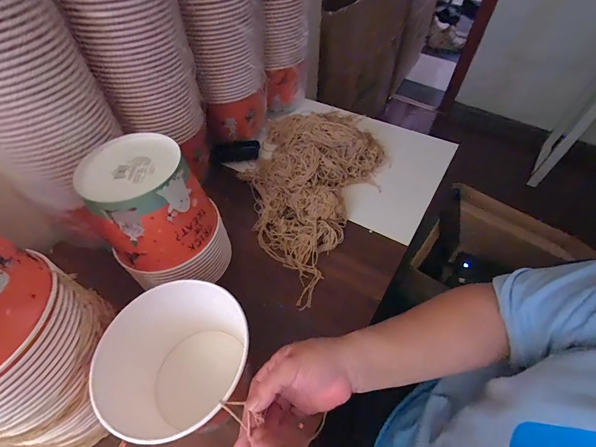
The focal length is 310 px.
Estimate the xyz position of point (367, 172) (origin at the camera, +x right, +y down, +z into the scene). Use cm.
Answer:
(15.3, -11.3, 67.9)

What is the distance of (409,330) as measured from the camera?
1.108 feet

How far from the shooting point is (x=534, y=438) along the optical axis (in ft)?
0.750

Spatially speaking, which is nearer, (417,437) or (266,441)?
(266,441)

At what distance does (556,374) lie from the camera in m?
0.240

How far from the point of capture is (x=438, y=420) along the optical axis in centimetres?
35.4

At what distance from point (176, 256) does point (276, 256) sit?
0.183 metres

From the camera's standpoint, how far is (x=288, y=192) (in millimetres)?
608

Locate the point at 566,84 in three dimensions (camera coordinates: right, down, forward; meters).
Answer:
(0.878, -0.454, 1.011)

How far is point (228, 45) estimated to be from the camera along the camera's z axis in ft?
1.827

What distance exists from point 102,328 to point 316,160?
44.4 cm

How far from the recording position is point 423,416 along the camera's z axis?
1.256 ft

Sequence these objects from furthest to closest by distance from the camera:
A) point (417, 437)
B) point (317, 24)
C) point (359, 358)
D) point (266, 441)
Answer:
point (317, 24) > point (417, 437) > point (359, 358) > point (266, 441)

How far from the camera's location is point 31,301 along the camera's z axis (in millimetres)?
273

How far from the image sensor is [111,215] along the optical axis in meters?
0.364

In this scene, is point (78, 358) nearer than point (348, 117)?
Yes

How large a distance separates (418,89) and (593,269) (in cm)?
225.3

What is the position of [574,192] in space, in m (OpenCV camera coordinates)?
(0.693, -0.078, 0.774)

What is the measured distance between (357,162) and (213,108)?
0.325 metres

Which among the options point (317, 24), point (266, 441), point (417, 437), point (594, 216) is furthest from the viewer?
point (317, 24)

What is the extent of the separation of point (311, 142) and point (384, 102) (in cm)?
177.7

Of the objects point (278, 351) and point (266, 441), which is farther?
point (278, 351)

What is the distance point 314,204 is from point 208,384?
330 millimetres
